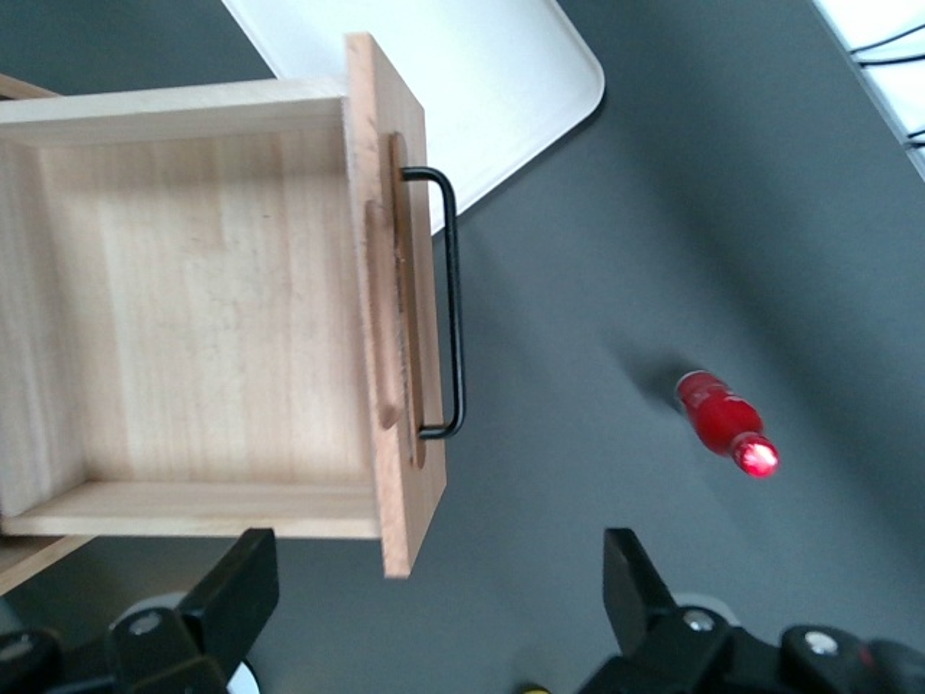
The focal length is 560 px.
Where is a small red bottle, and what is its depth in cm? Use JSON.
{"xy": [721, 421], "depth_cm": 45.5}
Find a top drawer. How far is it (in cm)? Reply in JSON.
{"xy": [203, 305], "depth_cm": 42.8}
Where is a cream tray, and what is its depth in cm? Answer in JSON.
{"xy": [432, 87], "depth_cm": 57.2}
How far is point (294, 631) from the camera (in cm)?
70.5
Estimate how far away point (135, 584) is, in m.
0.734
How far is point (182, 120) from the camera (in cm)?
36.2
